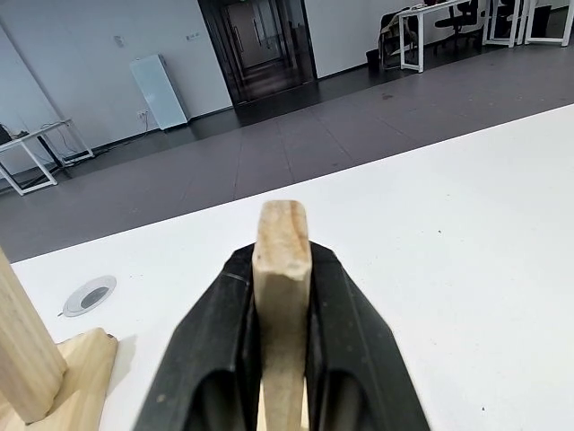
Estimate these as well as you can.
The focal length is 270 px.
[INFO] the surface at (493,140) camera depth: 35 centimetres.
[INFO] depth at the surface at (463,376): 15 centimetres.
[INFO] the surface at (339,268) or the surface at (421,344) farther away: The surface at (421,344).
